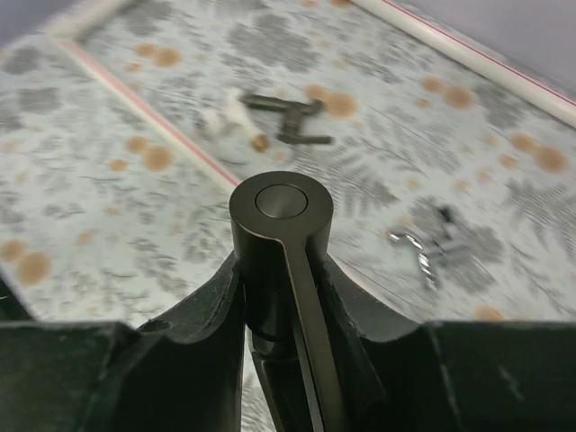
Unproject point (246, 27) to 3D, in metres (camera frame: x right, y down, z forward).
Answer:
(-0.065, -0.307, 0.567)

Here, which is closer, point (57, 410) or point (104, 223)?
point (57, 410)

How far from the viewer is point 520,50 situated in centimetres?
51.6

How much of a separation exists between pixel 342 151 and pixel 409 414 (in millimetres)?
451

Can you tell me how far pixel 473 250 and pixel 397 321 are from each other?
0.40m

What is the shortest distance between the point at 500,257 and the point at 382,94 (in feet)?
0.89

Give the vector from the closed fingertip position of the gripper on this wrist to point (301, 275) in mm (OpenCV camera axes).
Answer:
(6, -3, -62)

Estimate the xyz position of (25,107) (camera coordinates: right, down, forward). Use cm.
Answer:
(-38.7, -16.2, 51.7)

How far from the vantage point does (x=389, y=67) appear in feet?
1.73

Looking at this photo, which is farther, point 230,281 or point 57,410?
point 230,281

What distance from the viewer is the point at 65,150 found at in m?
0.49

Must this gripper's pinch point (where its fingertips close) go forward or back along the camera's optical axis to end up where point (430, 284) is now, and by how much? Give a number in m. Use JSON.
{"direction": "forward", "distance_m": 0.253}

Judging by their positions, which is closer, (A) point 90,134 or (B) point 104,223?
(B) point 104,223

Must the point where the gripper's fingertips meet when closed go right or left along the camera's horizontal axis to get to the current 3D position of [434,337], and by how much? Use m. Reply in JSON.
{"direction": "right", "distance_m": 0.017}

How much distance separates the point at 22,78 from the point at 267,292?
63.5cm

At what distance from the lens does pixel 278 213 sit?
0.324ft

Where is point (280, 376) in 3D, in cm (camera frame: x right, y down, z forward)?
(-0.2, 5.6, 12.4)

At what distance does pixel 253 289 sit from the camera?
110 mm

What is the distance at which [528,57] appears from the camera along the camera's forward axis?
514 millimetres

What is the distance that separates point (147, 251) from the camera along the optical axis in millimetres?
430

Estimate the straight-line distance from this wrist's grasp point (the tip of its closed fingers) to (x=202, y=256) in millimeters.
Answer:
296

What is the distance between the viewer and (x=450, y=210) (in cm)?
44.0

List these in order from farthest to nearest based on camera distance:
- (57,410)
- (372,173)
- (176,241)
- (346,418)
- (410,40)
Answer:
(410,40) > (372,173) > (176,241) > (346,418) > (57,410)

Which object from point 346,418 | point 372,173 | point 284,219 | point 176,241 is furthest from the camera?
point 372,173

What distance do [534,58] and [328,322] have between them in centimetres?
61.0

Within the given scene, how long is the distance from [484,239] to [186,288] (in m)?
0.36

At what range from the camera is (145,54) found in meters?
0.55
